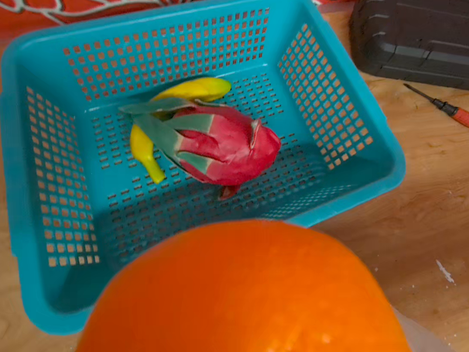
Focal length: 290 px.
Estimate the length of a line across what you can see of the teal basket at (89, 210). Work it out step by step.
Actual span ≈ 36.0 cm
Edges: (7, 203), (345, 50)
Span in the image = √((345 - 7)² + (203 - 50)²) = 371 px
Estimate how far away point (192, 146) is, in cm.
29.5
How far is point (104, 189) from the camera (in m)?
0.340
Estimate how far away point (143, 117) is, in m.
0.332
